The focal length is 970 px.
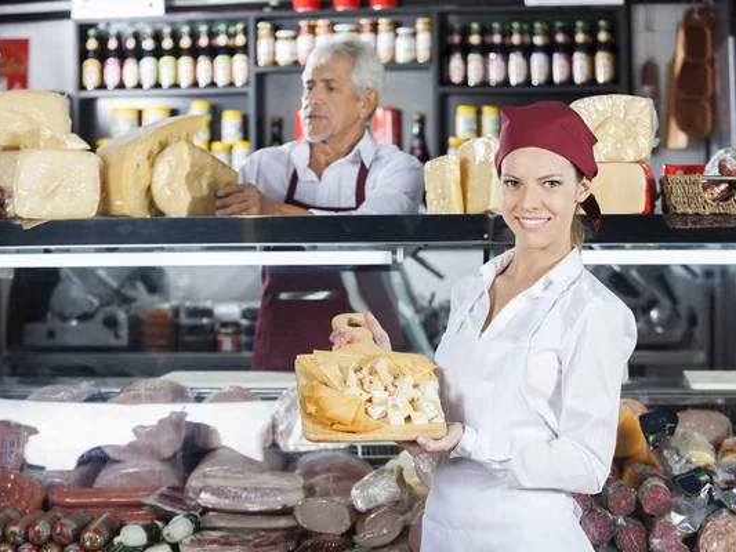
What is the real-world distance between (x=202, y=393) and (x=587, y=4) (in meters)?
3.47

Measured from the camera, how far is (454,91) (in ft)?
17.2

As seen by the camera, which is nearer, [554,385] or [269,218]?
[554,385]

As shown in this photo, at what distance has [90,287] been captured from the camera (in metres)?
2.58

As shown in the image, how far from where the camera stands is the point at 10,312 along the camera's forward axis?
96.5 inches

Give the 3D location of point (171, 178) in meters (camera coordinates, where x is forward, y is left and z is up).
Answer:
(2.37, 0.48, 0.24)

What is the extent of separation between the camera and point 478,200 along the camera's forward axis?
2307 millimetres

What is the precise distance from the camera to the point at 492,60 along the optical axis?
525cm

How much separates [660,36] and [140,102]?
301 cm

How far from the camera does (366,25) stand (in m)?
5.26

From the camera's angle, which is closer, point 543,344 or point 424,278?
point 543,344

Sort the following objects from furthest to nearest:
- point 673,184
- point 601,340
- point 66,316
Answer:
point 66,316 → point 673,184 → point 601,340

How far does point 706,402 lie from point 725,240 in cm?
58

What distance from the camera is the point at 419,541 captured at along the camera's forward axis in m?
2.19

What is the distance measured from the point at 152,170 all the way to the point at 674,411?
147 cm

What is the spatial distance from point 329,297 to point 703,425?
1.01 m

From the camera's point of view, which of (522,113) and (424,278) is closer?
(522,113)

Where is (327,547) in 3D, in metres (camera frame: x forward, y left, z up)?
(2.22, 0.09, -0.62)

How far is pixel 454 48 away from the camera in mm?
5328

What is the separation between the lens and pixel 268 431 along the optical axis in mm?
2439

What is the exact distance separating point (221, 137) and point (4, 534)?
3.51 meters

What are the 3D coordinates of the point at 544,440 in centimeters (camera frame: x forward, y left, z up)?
(165, -30, -28)

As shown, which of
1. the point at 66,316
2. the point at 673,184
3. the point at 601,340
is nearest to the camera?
the point at 601,340
